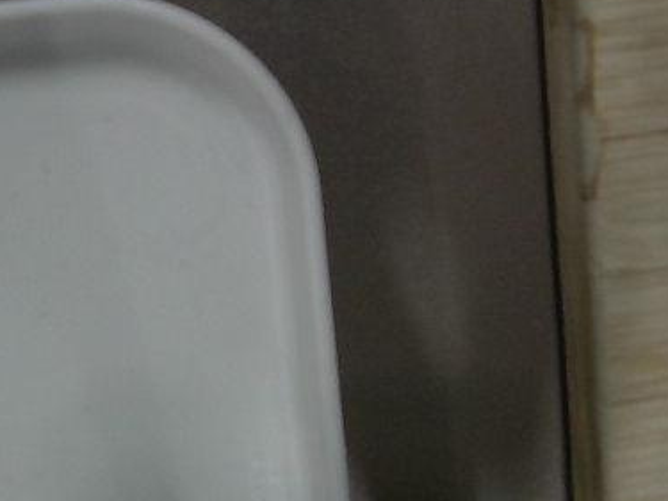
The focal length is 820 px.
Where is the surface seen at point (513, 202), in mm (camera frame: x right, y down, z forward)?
(32, -9, 151)

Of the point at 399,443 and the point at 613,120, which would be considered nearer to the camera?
the point at 613,120

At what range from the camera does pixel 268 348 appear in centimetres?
15.0

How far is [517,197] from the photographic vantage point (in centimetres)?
15.1

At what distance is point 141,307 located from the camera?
0.145m

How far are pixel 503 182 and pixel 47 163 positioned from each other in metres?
0.080

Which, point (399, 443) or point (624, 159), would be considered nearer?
point (624, 159)

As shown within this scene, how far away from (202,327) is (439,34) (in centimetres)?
6.6

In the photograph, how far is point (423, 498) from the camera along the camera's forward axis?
160 millimetres

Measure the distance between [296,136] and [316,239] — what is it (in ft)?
0.061

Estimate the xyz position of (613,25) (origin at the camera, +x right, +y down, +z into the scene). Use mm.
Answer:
(43, -35, 131)

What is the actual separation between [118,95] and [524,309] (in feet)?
0.271

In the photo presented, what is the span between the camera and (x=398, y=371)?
15.5 centimetres

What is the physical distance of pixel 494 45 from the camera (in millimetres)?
145

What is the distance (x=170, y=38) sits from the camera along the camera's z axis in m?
0.136

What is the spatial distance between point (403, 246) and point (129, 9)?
0.063 metres

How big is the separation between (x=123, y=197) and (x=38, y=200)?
0.58 inches

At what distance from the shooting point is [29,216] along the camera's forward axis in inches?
5.46

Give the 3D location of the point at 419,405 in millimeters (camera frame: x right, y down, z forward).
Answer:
(16, 29, 157)

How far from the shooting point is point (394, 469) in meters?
0.158
